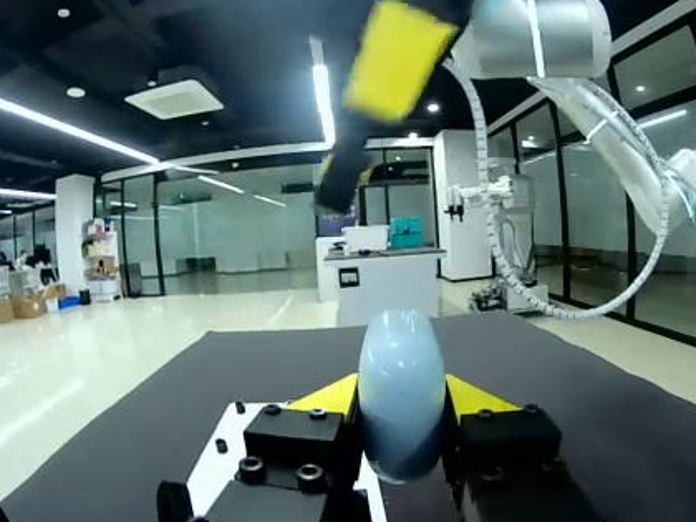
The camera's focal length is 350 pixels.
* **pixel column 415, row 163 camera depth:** 4.94 m
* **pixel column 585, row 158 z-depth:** 2.81 m
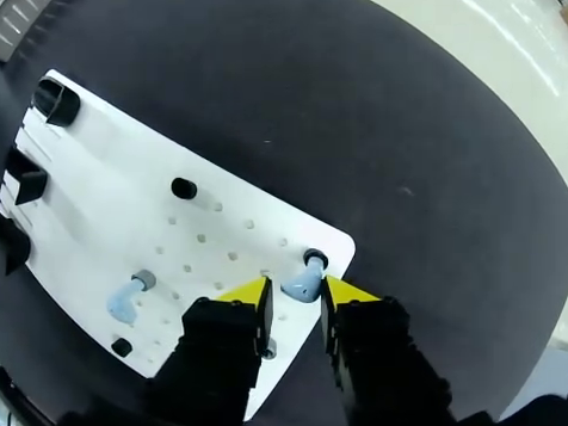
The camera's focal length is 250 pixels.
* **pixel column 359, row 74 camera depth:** 0.15 m
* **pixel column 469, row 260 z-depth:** 0.15 m
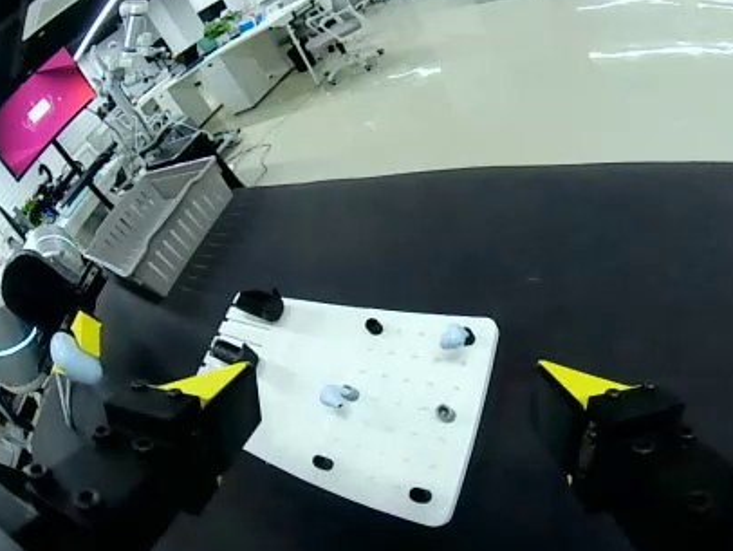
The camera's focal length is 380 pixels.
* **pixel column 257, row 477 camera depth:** 0.29 m
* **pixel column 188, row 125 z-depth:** 2.56 m
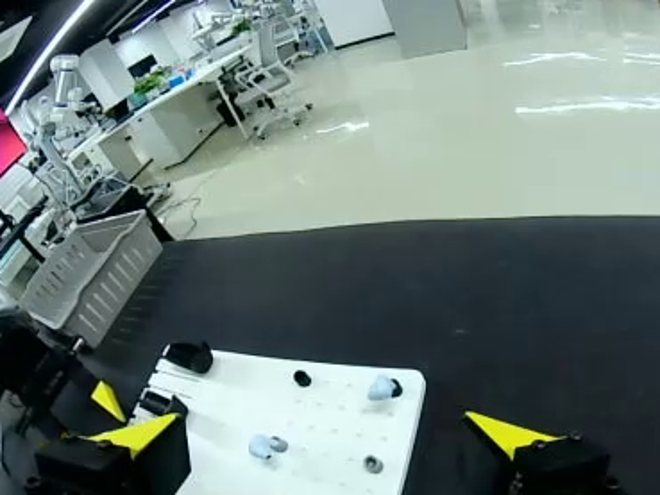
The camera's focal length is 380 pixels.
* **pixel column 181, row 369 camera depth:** 0.37 m
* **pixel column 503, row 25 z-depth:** 3.55 m
